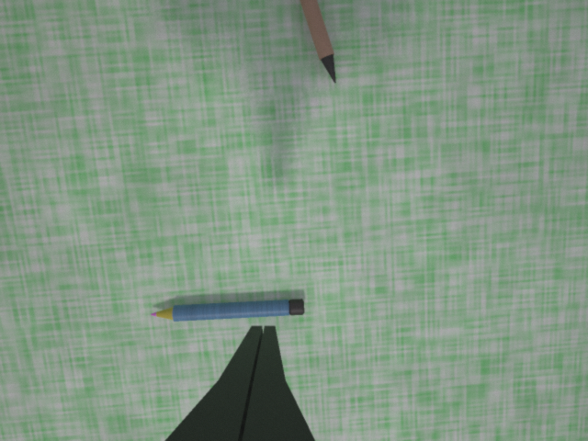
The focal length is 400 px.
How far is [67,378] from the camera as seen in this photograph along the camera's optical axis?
0.869 feet

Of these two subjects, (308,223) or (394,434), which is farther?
(394,434)

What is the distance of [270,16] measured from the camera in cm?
23.3

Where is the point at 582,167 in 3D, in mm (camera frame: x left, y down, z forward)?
(-185, -34, 255)

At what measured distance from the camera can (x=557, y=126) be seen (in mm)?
250

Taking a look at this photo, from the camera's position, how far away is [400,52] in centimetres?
23.9

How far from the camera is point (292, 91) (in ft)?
0.789

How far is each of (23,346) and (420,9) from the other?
0.326 metres

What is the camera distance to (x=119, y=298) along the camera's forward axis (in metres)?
0.257

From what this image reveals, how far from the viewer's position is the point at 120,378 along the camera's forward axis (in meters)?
0.266

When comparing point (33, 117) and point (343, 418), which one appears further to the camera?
point (343, 418)

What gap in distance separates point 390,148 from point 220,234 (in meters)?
0.120

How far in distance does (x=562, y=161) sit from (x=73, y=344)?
0.337m

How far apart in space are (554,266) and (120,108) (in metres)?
0.295

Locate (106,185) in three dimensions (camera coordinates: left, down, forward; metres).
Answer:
(0.115, -0.022, 0.245)

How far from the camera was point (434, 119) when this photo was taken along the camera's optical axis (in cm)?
24.7

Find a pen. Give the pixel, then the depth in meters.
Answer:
[232, 310], 0.251 meters
